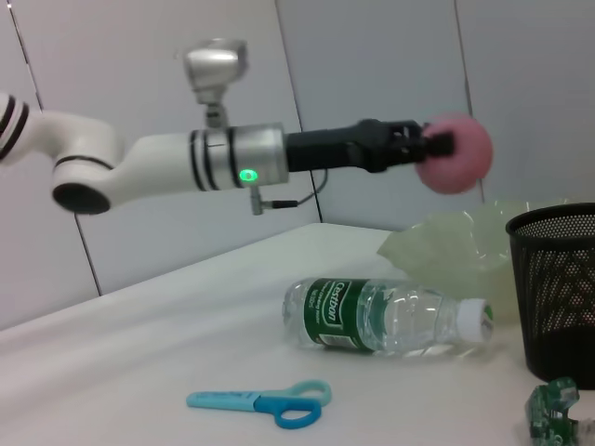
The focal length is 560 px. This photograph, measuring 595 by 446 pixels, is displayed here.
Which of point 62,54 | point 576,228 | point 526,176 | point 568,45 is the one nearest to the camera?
point 576,228

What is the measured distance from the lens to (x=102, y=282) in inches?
33.93

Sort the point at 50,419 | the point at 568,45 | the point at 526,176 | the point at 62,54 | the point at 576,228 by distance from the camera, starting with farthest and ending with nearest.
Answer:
the point at 62,54
the point at 526,176
the point at 568,45
the point at 50,419
the point at 576,228

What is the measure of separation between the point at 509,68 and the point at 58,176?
1.532ft

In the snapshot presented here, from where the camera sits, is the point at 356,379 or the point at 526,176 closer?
the point at 356,379

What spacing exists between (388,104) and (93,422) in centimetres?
54.4

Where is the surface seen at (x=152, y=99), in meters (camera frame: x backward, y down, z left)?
(-0.872, -0.192, 0.232)

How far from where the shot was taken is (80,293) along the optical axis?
2.777 ft

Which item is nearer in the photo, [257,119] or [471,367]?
[471,367]

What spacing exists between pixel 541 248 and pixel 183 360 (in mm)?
347

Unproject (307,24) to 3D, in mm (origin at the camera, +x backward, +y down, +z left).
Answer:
(-898, -317, -6)

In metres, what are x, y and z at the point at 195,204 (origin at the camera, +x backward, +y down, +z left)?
(-0.923, -0.032, 0.177)

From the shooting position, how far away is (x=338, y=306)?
46.8 cm

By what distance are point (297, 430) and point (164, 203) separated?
580 mm

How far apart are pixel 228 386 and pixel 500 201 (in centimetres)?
37.6

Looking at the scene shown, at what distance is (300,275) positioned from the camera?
0.739m

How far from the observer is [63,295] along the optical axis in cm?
83.5

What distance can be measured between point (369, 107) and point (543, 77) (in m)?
0.290

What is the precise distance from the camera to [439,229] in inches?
25.14

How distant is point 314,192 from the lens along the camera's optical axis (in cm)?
103.0

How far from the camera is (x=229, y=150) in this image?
0.501 meters

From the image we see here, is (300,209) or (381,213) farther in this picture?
(300,209)

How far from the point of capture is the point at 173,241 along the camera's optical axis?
91.1 centimetres
